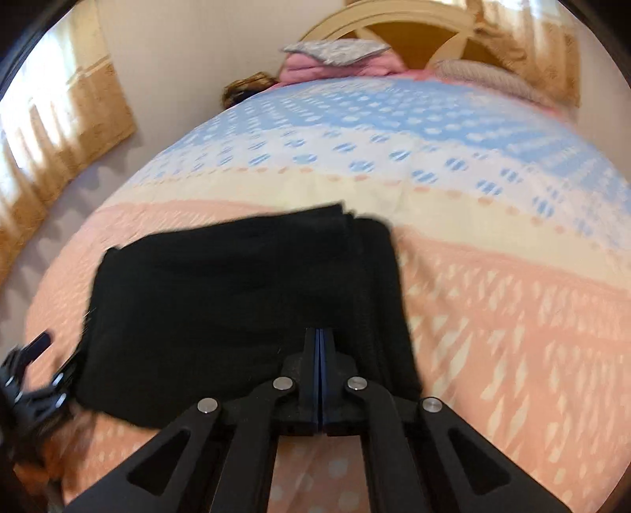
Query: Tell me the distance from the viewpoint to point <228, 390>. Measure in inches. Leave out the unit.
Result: 4.3
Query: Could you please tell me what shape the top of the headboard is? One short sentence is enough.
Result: The top of the headboard is a rounded arch.
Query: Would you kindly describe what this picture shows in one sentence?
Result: A black gripper is in front of a folded black cloth lying on a bed with a patterned peach, cream and blue cover, with curtained windows and a headboard in the background.
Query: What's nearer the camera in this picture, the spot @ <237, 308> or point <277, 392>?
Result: point <277, 392>
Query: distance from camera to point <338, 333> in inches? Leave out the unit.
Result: 4.6
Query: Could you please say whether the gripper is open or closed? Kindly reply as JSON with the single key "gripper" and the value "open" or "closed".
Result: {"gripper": "closed"}
